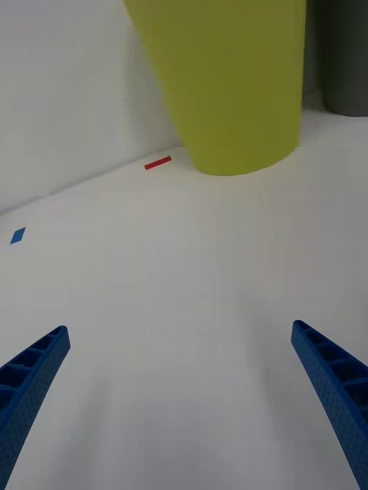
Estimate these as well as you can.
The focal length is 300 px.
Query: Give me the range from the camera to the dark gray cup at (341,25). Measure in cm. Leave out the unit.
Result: 35.7
